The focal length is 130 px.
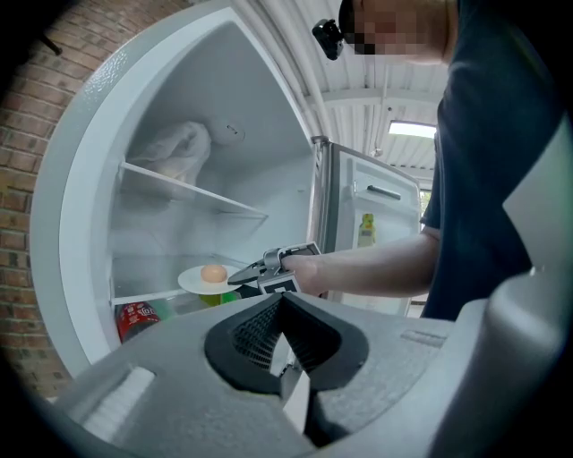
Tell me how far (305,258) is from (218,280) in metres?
0.186

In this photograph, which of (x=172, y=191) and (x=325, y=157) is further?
(x=325, y=157)

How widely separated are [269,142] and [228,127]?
13.2cm

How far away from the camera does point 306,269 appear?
20.6 cm

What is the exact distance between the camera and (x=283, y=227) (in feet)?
1.459

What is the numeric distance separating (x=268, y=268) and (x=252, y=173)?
433 millimetres

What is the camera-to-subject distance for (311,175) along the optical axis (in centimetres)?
42.4

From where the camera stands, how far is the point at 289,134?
34.2 cm

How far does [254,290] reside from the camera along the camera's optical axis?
0.241m

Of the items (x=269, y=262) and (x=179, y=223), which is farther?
(x=179, y=223)

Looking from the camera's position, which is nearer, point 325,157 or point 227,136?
point 227,136

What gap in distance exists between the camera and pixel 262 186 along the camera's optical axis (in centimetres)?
49.5

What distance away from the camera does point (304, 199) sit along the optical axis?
1.393 ft

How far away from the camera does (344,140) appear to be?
206.5 cm

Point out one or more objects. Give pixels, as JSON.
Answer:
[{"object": "plate", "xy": [197, 284]}, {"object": "egg", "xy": [214, 273]}]

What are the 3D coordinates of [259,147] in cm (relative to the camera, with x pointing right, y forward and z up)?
(-9.0, 40.6, 26.9)

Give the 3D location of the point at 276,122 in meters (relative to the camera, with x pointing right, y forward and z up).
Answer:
(-0.026, 0.296, 0.274)

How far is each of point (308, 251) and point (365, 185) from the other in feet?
1.015
